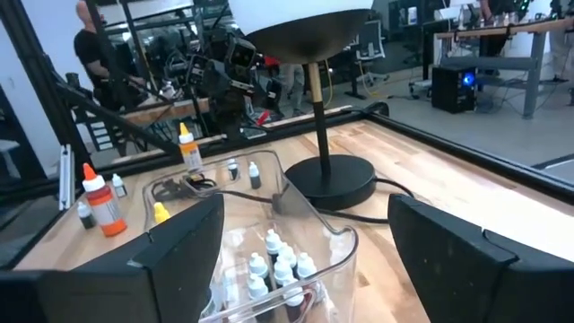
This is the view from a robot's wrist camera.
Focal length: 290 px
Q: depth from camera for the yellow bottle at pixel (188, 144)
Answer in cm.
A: Approximately 59.7 centimeters.
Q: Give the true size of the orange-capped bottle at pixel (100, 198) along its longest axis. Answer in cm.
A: Approximately 12.1 centimeters.
